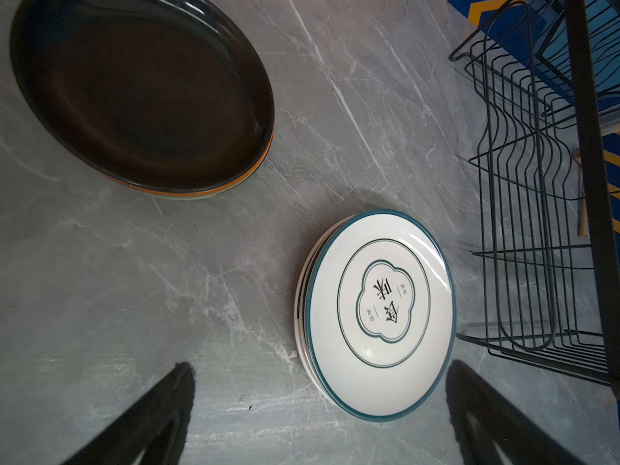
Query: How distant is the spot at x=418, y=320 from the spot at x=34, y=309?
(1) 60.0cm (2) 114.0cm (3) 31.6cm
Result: (3)
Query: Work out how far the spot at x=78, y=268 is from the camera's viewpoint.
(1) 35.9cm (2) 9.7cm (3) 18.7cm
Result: (3)
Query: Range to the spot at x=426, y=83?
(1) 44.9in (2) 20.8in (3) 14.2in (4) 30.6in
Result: (3)
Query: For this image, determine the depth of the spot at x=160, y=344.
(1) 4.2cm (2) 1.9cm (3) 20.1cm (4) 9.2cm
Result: (3)
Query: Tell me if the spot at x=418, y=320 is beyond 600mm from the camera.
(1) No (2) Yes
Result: (1)
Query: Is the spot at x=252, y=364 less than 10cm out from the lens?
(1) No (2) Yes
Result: (1)
